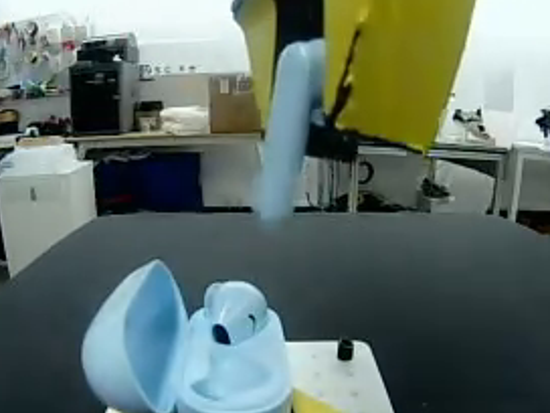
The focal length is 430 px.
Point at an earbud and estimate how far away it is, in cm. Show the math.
Location: (237, 308)
Endpoints: (207, 312), (267, 312)
Span in the image = 267 - 207 = 60 px
Physical span ≈ 1.5 cm
Depth = focal length × physical span / span in the image = 430 × 1.5 / 60 = 10.8 cm
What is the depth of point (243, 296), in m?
0.105
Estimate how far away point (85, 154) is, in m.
2.658
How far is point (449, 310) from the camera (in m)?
0.338
